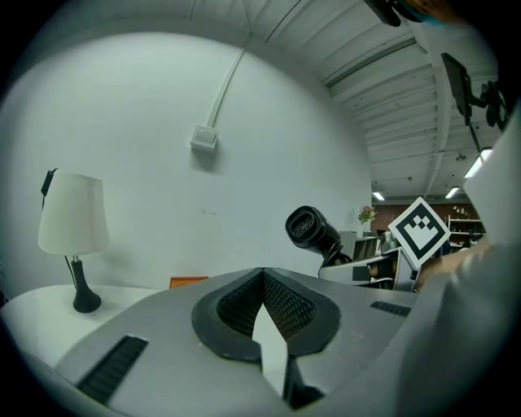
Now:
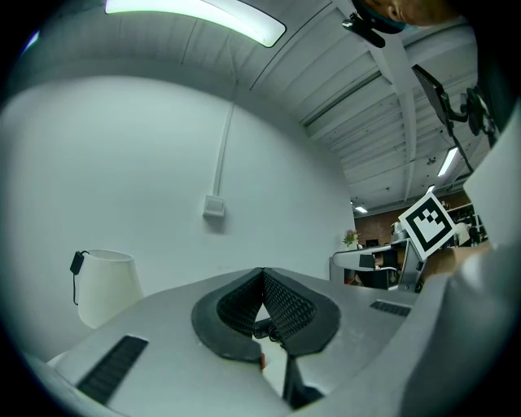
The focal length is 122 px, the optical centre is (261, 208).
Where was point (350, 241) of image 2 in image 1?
[365, 218]
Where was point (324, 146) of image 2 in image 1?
[348, 113]
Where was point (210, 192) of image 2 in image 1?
[203, 124]
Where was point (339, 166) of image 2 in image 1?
[362, 139]
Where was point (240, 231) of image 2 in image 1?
[235, 173]
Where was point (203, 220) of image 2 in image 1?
[191, 153]
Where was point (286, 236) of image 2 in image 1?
[293, 192]
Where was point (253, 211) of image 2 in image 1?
[254, 154]
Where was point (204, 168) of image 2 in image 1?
[201, 102]
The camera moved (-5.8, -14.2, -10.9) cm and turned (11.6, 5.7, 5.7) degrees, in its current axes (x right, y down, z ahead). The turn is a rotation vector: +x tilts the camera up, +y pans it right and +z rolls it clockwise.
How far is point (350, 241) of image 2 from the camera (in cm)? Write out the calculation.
In image 1: (365, 218)
Lens distortion: too large to triangulate
Depth by eye ≈ 107.0 cm
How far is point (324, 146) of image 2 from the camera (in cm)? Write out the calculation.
In image 1: (348, 113)
Lens distortion: too large to triangulate
Depth by eye ≈ 161.6 cm
